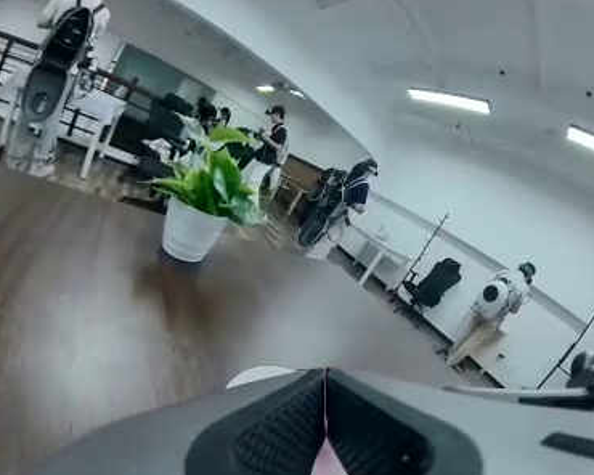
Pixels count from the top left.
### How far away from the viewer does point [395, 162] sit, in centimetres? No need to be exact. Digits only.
434

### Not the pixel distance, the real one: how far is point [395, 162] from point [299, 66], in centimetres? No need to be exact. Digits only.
242

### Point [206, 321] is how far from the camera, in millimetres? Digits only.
298

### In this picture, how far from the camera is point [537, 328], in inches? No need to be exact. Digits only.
88

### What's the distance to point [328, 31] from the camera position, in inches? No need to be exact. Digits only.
126

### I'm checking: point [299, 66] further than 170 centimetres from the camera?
Yes.

